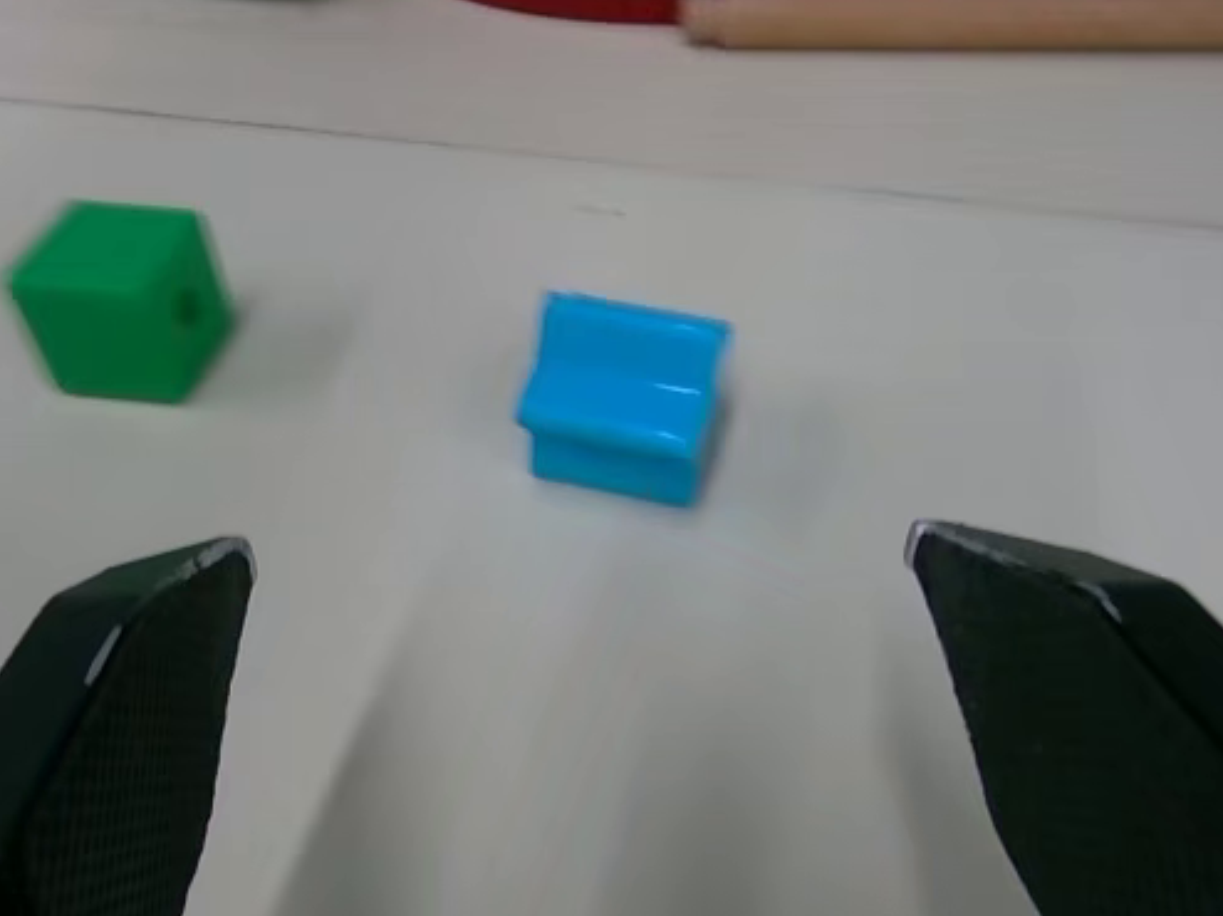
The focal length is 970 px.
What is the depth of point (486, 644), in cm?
15.5
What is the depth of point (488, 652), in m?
0.154
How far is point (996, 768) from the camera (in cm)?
8.6
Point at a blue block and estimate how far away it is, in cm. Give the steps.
Position in the image: (627, 397)
Edge pixels: (529, 379), (716, 417)
Span in the image = √((716 − 529)² + (417 − 379)²) = 191 px
Physical span ≈ 3.2 cm
Depth = focal length × physical span ÷ span in the image = 970 × 3.2 ÷ 191 = 16.3 cm
